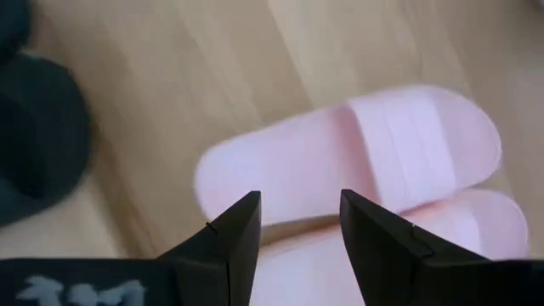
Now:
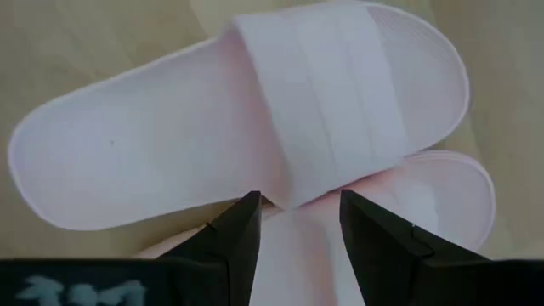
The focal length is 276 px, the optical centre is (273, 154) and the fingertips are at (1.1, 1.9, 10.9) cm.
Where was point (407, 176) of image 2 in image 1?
[458, 207]
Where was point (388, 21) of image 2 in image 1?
[440, 100]
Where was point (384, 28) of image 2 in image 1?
[439, 104]
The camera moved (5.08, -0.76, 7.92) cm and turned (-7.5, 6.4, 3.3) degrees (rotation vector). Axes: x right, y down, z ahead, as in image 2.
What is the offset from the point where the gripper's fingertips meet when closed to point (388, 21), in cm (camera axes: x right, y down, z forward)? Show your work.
Same point in image 1: (440, 100)
Lens distortion: small
Corrected for the turn = (440, 100) rotated by (7.5, -6.4, -3.3) degrees = (401, 57)
Parallax in y = 57 - 21 = 36 px
Pixels from centre = 57 - 154 = -97 px
Depth = (focal length × move down - pixels from centre × move ahead) / parallax = (276 × (-0.76) - (-97) × 7.92) / 36 = (-209.76 - (-768.24)) / 36 = 558.48 / 36 = 15.5 cm
Right of the camera = (x - centre x) × depth / focal length = (388 - 273) × 15.5 / 276 = 6.5 cm
Down from the camera = (y - centre y) × depth / focal length = (21 - 154) × 15.5 / 276 = -7.5 cm
Offset = (right, down, depth) - fingertips = (6.5, -7.5, 15.5) - (1.1, 1.9, 10.9) = (5.4, -9.4, 4.6) cm
Between the fingers? no
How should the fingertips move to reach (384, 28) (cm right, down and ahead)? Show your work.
Same point in image 1: (439, 104)
Lens distortion: small
Corrected for the turn = (439, 104) rotated by (7.5, -6.4, -3.3) degrees = (400, 61)
Parallax in y = 61 - 28 = 33 px
Pixels from centre = 61 - 154 = -93 px
Depth = (focal length × move down - pixels from centre × move ahead) / parallax = (276 × (-0.76) - (-93) × 7.92) / 33 = (-209.76 - (-736.56)) / 33 = 526.8 / 33 = 16.0 cm
Right of the camera = (x - centre x) × depth / focal length = (384 - 273) × 16.0 / 276 = 6.4 cm
Down from the camera = (y - centre y) × depth / focal length = (28 - 154) × 16.0 / 276 = -7.3 cm
Offset = (right, down, depth) - fingertips = (6.4, -7.3, 16.0) - (1.1, 1.9, 10.9) = (5.3, -9.2, 5.1) cm
Between the fingers? no
